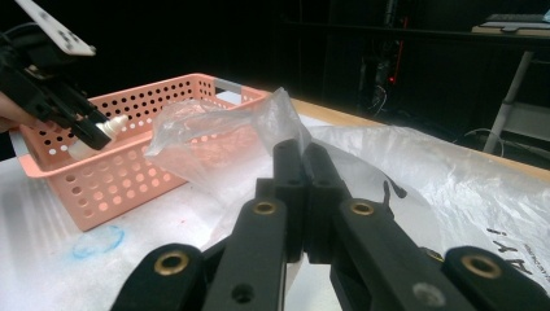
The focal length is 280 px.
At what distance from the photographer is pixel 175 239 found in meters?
0.284

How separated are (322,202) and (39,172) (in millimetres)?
286

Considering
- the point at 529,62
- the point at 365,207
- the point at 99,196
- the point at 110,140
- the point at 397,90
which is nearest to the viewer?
the point at 365,207

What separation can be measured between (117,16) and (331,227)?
1044 mm

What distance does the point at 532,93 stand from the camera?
125.2 cm

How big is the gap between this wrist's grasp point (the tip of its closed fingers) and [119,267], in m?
0.231

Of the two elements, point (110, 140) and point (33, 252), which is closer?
point (33, 252)

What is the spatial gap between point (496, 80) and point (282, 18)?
3.556 feet

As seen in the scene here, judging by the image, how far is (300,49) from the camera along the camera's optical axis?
1518 millimetres

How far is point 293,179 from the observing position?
84mm

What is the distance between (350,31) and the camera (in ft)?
3.607

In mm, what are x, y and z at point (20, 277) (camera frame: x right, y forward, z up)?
(-230, 254, -111)

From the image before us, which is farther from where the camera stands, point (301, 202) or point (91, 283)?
point (91, 283)

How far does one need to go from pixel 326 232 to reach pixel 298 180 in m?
0.017

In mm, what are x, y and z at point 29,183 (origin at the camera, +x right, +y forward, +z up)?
(-334, 382, -38)

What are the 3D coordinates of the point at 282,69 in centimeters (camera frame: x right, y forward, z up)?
(4.0, 147.1, 44.9)

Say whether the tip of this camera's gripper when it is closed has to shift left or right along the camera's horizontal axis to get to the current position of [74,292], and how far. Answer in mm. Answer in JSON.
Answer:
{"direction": "left", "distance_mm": 179}

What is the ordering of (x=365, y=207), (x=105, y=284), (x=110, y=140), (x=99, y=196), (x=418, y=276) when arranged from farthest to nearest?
(x=110, y=140), (x=99, y=196), (x=105, y=284), (x=365, y=207), (x=418, y=276)

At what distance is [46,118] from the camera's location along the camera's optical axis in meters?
0.301

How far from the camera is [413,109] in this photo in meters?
1.822

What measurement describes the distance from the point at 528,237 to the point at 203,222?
300 millimetres

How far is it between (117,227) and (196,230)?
8.9 centimetres

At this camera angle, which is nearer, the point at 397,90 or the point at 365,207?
the point at 365,207

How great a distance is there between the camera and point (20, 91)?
0.948ft

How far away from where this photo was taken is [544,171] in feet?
1.228

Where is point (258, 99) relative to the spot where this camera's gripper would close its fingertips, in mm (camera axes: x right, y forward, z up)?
(-31, 288, 86)

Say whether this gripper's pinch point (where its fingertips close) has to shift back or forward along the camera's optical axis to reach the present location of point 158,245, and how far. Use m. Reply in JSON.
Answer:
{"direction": "forward", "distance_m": 0.167}
